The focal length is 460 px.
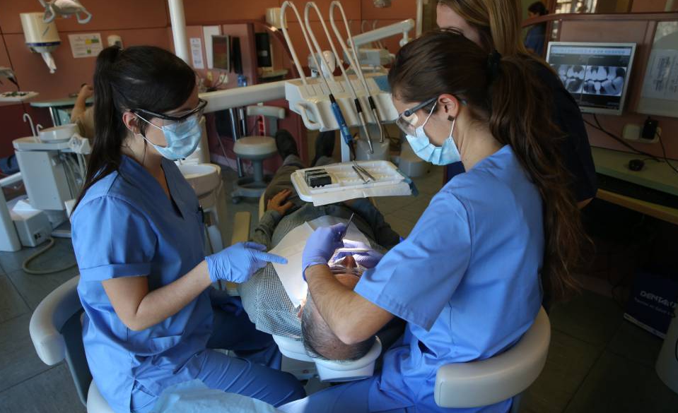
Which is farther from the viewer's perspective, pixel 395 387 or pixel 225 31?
pixel 225 31

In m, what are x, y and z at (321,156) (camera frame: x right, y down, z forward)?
(-0.11, -0.30, 2.77)

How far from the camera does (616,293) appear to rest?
7.62 feet

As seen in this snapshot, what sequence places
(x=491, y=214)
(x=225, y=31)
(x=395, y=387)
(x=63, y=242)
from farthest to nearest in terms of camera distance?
(x=225, y=31), (x=63, y=242), (x=395, y=387), (x=491, y=214)

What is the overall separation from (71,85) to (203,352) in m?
3.98

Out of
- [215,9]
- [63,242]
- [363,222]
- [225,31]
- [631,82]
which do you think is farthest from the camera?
[215,9]

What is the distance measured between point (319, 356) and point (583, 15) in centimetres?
203

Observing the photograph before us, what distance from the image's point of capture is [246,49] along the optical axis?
3.76 metres

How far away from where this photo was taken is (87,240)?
3.11 feet

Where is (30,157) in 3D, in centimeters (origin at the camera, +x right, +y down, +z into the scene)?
(-182, -29, 271)

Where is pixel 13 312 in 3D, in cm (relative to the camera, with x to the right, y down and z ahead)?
(-161, 52, 226)

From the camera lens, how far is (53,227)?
3.09 meters

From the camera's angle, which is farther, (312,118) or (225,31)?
(225,31)

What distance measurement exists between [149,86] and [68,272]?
6.68 ft

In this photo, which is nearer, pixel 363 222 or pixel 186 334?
pixel 186 334

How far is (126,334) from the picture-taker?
1053mm

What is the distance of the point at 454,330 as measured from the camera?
0.87 metres

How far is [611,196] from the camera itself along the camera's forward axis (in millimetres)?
1866

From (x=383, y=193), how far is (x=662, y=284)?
4.91 ft

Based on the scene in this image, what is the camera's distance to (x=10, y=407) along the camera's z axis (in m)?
1.71

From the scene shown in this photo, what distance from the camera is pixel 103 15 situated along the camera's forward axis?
4243 mm

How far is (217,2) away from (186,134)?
4.26 m

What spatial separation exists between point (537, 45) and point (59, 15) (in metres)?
3.41
